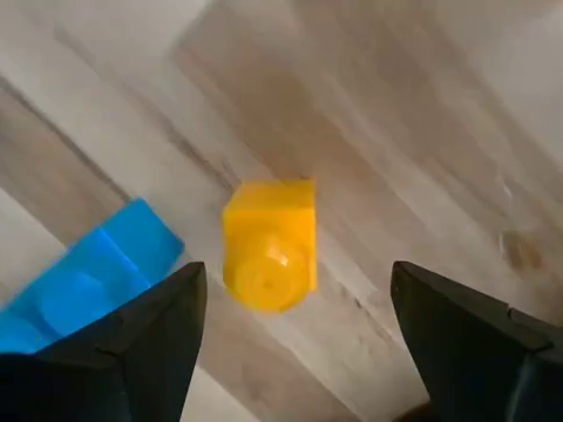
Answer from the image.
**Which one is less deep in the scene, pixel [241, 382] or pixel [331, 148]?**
pixel [331, 148]

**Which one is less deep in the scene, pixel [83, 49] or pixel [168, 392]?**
pixel [168, 392]

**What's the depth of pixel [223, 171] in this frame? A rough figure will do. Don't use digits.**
sixteen centimetres

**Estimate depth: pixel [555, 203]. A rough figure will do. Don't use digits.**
fifteen centimetres

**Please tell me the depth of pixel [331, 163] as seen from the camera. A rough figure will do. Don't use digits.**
sixteen centimetres

